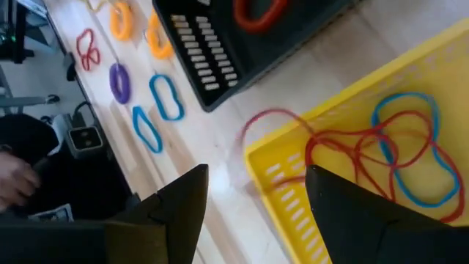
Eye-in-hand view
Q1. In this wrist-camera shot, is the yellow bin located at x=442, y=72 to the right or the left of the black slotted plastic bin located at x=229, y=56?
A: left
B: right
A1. B

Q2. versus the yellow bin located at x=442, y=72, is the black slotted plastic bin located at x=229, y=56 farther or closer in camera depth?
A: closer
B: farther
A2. B

